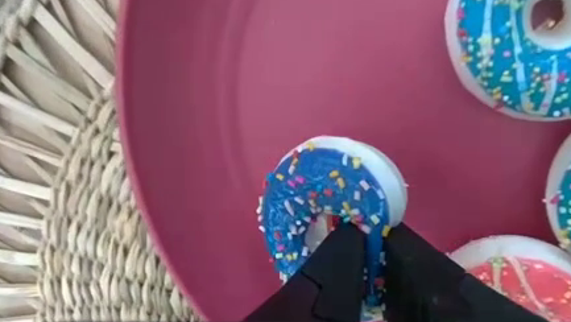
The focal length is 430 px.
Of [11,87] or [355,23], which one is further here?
[11,87]

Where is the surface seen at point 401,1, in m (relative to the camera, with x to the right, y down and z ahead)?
(0.031, -0.043, 0.112)

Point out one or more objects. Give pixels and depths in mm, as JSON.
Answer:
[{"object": "small blue donut", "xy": [330, 210], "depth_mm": 102}, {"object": "red plate", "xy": [280, 54], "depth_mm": 124}]

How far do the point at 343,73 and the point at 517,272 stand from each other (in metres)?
0.071

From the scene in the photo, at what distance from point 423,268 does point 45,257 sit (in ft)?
0.515

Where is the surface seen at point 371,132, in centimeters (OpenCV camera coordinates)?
(2.5, -0.8, 12.2)

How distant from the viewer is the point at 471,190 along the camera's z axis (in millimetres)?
115

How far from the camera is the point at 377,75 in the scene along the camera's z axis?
11.8cm

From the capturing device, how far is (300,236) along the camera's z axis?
4.28 inches

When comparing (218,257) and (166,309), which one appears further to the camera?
(166,309)

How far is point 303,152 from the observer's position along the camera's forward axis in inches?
4.13

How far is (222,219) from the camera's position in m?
0.133

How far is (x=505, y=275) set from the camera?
4.06 inches

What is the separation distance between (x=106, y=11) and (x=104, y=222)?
0.074 m

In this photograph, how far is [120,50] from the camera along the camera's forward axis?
0.377 feet

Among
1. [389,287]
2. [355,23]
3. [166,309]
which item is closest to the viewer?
[389,287]

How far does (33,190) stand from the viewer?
171mm

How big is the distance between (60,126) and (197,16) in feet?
0.246
